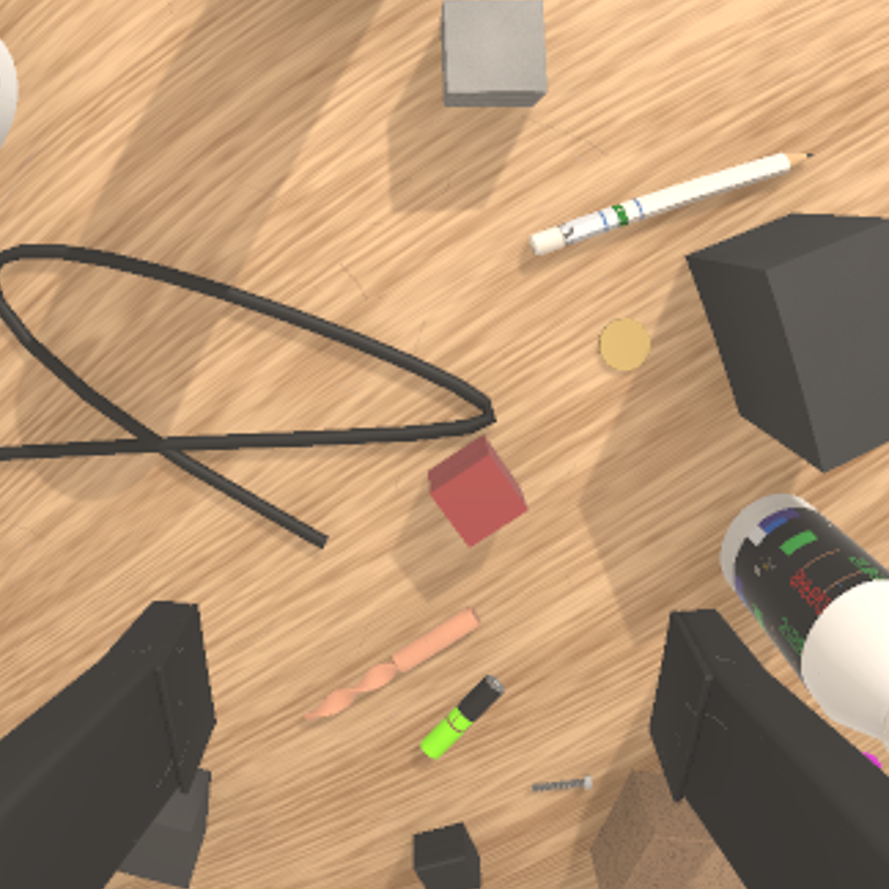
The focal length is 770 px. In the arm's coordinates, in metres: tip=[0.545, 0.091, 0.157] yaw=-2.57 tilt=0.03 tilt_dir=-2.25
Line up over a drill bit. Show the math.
Drill bit: pixel (401, 662)
Where the gripper would land: (425, 407)
Error right in the image ≈ -0.009 m
Error up in the image ≈ -0.100 m
Image right, in the arm's axes = (cos(yaw), sin(yaw)) = (cos(-2.57), sin(-2.57)) = (-0.841, -0.541)
Image up, in the arm's axes = (-sin(yaw), cos(yaw)) = (0.541, -0.841)
Move = error right × image right + error up × image up = -0.009 × (-0.841, -0.541) + (-0.100) × (0.541, -0.841) = (-0.047, 0.089) m
Goal = tip + move = (0.545, 0.091) + (-0.047, 0.089) = (0.498, 0.180) m
Length of the move = √((-0.047)² + 0.089²) = 0.101 m
Lined up already (within 0.02 m)? 0.101 ≥ 0.02, so no
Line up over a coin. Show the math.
Coin: pixel (624, 344)
Where the gripper would land: (425, 407)
Error right in the image ≈ 0.070 m
Error up in the image ≈ 0.024 m
Image right, in the arm's axes = (cos(yaw), sin(yaw)) = (cos(-2.57), sin(-2.57)) = (-0.841, -0.541)
Image up, in the arm's axes = (-sin(yaw), cos(yaw)) = (0.541, -0.841)
Move = error right × image right + error up × image up = 0.070 × (-0.841, -0.541) + 0.024 × (0.541, -0.841) = (-0.046, -0.058) m
Goal = tip + move = (0.545, 0.091) + (-0.046, -0.058) = (0.499, 0.033) m
Length of the move = √((-0.046)² + (-0.058)²) = 0.074 m
Lined up already (within 0.02 m)? 0.074 ≥ 0.02, so no
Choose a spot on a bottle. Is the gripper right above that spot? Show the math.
Bottle: pixel (854, 635)
Where the gripper would land: (425, 407)
Error right in the image ≈ 0.126 m
Error up in the image ≈ -0.041 m
Image right, in the arm's axes = (cos(yaw), sin(yaw)) = (cos(-2.57), sin(-2.57)) = (-0.841, -0.541)
Image up, in the arm's axes = (-sin(yaw), cos(yaw)) = (0.541, -0.841)
Move = error right × image right + error up × image up = 0.126 × (-0.841, -0.541) + (-0.041) × (0.541, -0.841) = (-0.128, -0.034) m
Goal = tip + move = (0.545, 0.091) + (-0.128, -0.034) = (0.417, 0.057) m
Length of the move = √((-0.128)² + (-0.034)²) = 0.132 m
Lined up (within 0.02 m)? 0.132 ≥ 0.02, so no
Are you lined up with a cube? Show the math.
Cube: pixel (476, 492)
Where the gripper would land: (425, 407)
Error right in the image ≈ 0.017 m
Error up in the image ≈ -0.023 m
Image right, in the arm's axes = (cos(yaw), sin(yaw)) = (cos(-2.57), sin(-2.57)) = (-0.841, -0.541)
Image up, in the arm's axes = (-sin(yaw), cos(yaw)) = (0.541, -0.841)
Move = error right × image right + error up × image up = 0.017 × (-0.841, -0.541) + (-0.023) × (0.541, -0.841) = (-0.027, 0.010) m
Goal = tip + move = (0.545, 0.091) + (-0.027, 0.010) = (0.518, 0.101) m
Length of the move = √((-0.027)² + 0.010²) = 0.029 m
Lined up (within 0.02 m)? 0.029 ≥ 0.02, so no
